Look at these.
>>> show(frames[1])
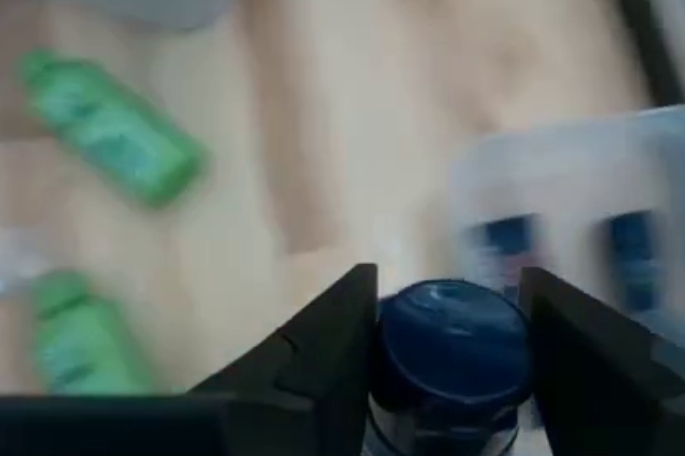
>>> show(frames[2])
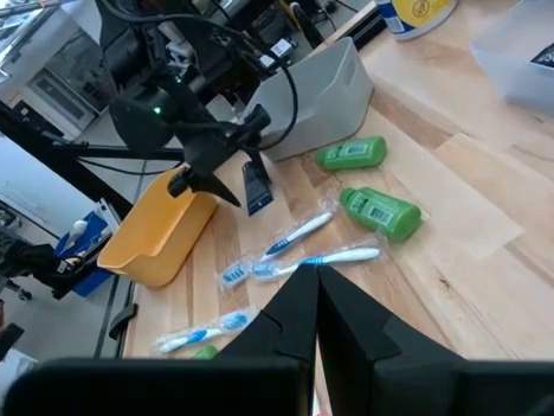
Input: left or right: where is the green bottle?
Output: Right
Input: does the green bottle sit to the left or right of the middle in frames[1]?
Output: Left
